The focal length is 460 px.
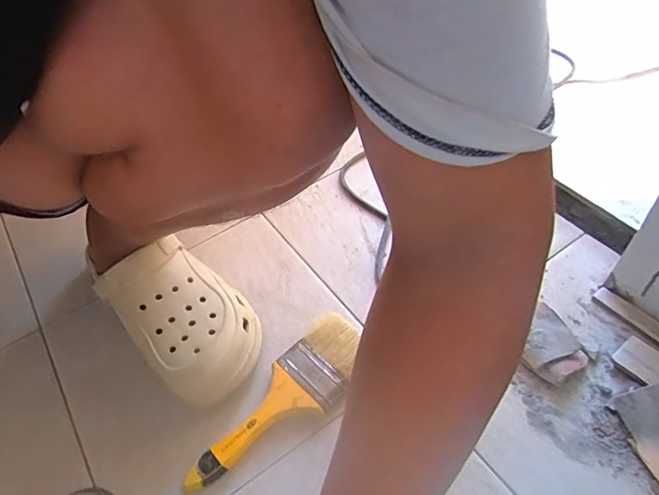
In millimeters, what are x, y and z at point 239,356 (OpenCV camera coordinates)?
(-86, 105, 442)

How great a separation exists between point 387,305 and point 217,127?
12.5 cm

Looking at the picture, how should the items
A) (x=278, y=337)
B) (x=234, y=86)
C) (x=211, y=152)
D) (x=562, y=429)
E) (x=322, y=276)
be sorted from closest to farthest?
(x=234, y=86) < (x=211, y=152) < (x=562, y=429) < (x=278, y=337) < (x=322, y=276)

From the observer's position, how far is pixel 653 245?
424 mm

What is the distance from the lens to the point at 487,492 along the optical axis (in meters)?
0.379

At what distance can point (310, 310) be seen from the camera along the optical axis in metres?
0.523

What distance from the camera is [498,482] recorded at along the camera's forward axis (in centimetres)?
38.2

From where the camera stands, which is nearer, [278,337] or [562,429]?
[562,429]

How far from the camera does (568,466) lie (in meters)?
0.381

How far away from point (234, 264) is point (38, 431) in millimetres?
266

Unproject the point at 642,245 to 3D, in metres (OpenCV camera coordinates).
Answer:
(0.306, -0.002, 0.441)

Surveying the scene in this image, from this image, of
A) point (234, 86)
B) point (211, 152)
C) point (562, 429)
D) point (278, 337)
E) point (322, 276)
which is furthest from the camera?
point (322, 276)

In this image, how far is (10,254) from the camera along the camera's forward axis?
62.7 cm

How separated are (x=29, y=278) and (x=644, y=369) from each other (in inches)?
27.66

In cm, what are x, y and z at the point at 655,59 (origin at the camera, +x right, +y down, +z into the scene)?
(42.3, -24.3, 59.5)

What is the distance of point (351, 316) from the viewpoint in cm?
51.2

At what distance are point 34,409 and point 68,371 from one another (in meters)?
0.046

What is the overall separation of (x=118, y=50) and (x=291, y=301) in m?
0.381

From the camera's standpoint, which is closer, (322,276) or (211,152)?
(211,152)

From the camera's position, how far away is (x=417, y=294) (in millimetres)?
234

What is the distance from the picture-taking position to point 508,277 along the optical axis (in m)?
0.226

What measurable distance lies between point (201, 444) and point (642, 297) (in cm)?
46.0
